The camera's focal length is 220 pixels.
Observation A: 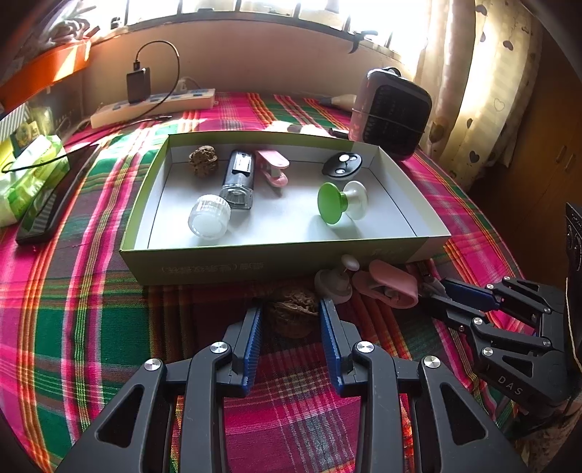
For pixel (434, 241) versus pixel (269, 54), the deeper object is pixel (269, 54).
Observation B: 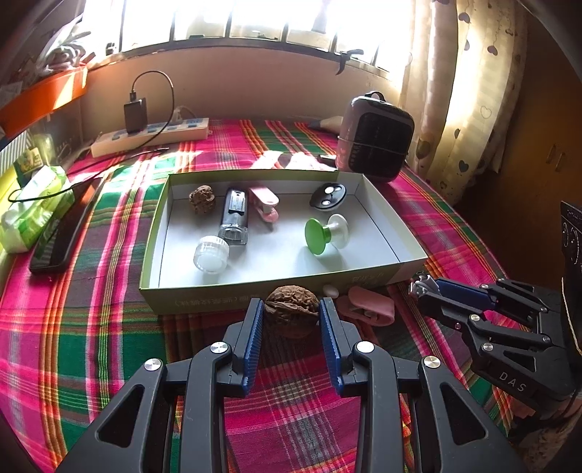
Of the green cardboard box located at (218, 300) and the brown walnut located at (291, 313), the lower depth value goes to the brown walnut.
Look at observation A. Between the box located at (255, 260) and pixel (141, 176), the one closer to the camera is the box located at (255, 260).
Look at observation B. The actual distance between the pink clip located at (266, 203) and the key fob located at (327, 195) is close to 81 mm.
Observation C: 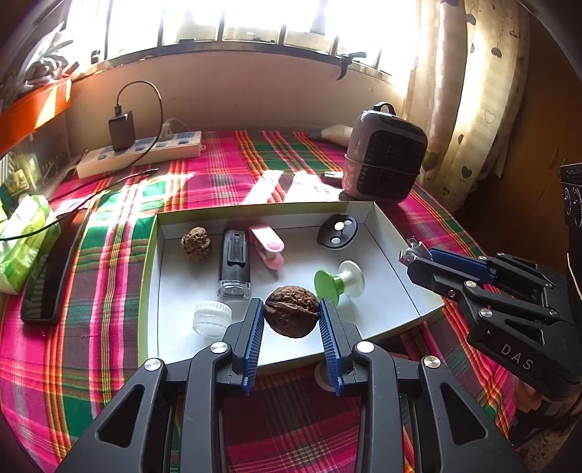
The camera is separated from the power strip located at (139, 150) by 293 mm.
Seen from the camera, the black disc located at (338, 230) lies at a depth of 230 mm.
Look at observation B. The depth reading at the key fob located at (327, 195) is 254 mm.
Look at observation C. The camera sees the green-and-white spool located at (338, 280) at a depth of 176 mm.
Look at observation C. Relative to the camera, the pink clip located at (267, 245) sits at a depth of 191 mm.
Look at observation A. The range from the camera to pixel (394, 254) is 154 mm.
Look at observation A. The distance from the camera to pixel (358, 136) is 282 mm.
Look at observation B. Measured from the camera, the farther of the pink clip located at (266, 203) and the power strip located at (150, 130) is the power strip.
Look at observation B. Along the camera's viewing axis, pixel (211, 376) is 62 mm out.
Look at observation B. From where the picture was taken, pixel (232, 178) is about 233 mm away.
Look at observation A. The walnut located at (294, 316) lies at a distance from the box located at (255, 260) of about 36 mm.
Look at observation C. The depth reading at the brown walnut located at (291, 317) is 107 mm.
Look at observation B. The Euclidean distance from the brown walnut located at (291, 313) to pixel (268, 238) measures 115 mm.
